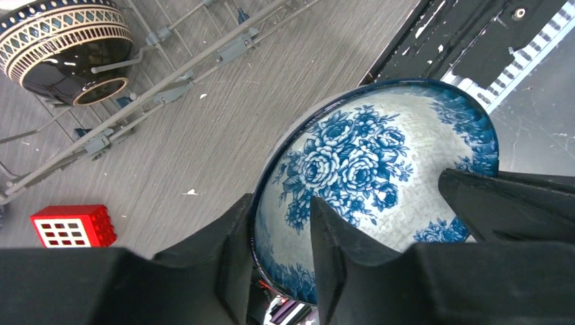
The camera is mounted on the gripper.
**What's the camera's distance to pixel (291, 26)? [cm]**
Estimated at 31.7 cm.

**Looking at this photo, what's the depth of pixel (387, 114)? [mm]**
It's about 145 mm away.

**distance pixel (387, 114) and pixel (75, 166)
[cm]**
I get 44.5 cm.

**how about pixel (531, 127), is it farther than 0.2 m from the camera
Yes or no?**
yes

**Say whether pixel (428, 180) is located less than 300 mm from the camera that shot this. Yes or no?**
yes

